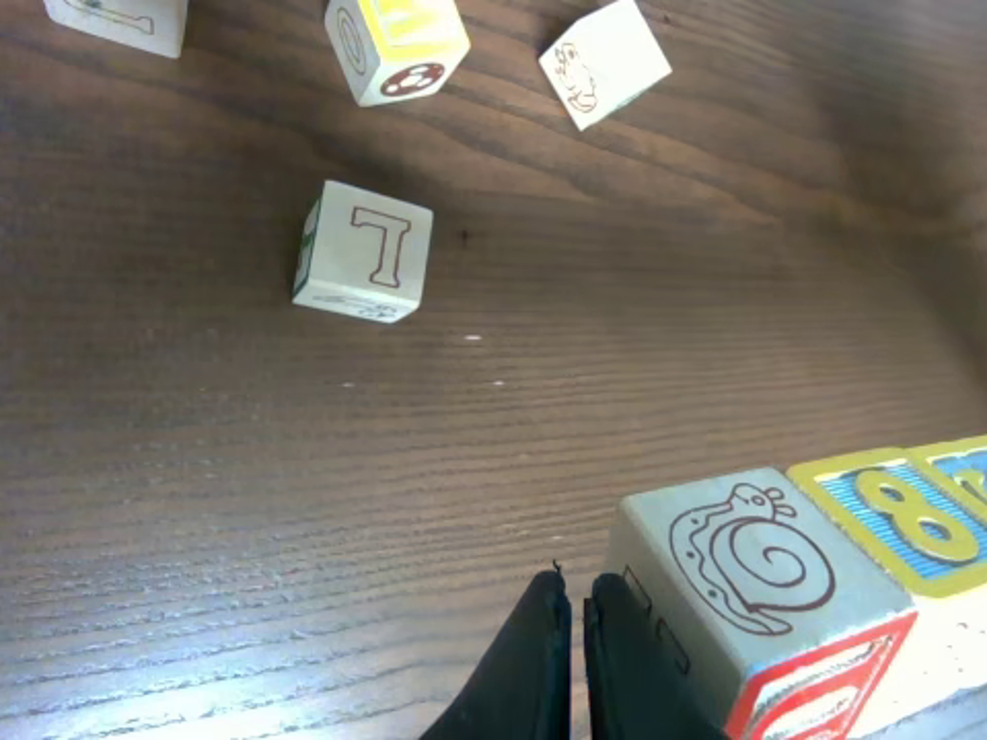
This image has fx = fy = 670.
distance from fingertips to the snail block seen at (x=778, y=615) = 3.0 centimeters
